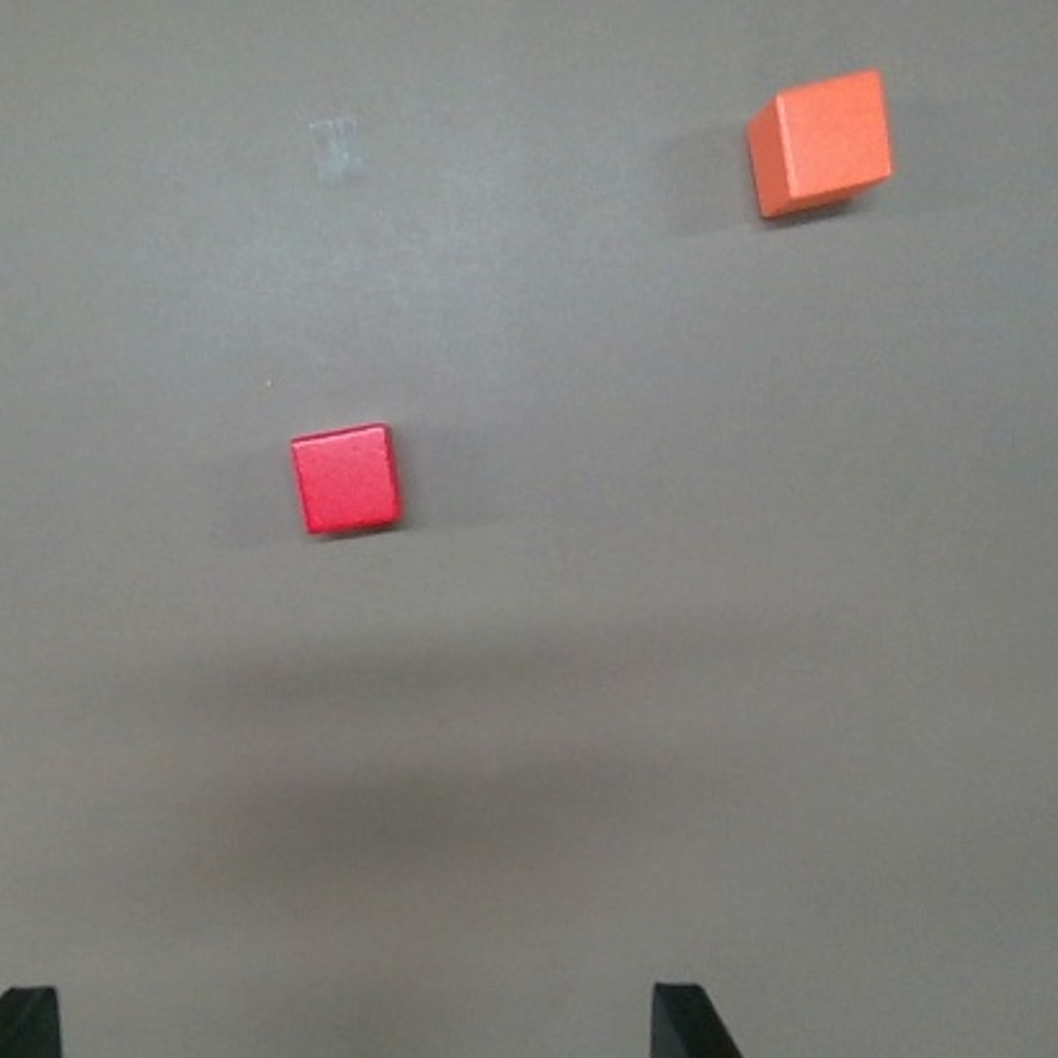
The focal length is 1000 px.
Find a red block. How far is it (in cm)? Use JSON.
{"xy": [341, 465], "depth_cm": 51.1}
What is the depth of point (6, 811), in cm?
60.1
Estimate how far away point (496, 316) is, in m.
0.537
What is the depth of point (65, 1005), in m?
0.629
